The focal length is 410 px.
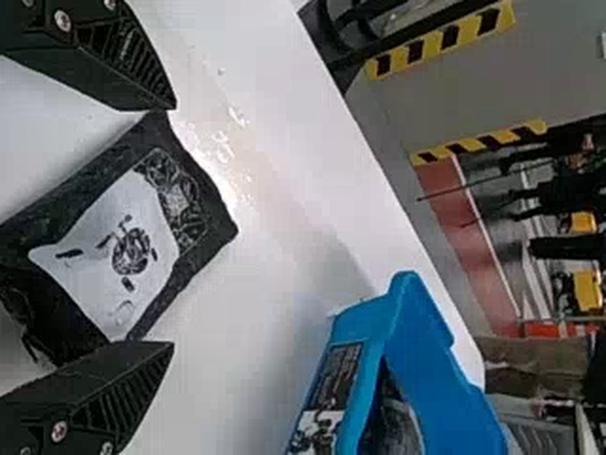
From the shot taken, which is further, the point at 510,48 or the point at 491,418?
the point at 510,48

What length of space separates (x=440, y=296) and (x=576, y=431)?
1570 millimetres

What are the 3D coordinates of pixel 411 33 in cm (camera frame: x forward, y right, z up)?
(137.4, 37.3, 66.5)

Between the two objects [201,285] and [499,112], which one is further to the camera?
[499,112]

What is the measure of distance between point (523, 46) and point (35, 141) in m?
2.283

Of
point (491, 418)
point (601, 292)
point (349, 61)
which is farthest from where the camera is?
point (601, 292)

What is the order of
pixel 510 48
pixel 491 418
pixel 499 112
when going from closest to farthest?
pixel 491 418
pixel 510 48
pixel 499 112

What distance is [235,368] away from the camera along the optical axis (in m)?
0.268

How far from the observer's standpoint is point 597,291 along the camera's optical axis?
19.470 ft

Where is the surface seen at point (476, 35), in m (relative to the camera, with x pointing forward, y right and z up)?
(1.982, 0.863, 0.959)

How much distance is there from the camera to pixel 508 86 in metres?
2.089

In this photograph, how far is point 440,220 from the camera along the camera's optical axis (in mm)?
2923

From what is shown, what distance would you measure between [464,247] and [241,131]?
3272 mm

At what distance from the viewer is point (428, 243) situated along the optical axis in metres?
2.689

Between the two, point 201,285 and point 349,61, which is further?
point 349,61

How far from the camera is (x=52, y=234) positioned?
0.587 ft

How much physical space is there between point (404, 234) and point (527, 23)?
6.282 feet

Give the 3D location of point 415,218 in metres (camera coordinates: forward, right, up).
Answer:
(2.576, 0.718, 0.054)

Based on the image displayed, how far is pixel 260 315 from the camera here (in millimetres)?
294

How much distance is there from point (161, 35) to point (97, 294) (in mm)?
174

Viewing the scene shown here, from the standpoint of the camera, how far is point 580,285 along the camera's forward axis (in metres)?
6.101

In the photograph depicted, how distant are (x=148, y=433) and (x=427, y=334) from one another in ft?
0.816

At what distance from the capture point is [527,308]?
4750 millimetres
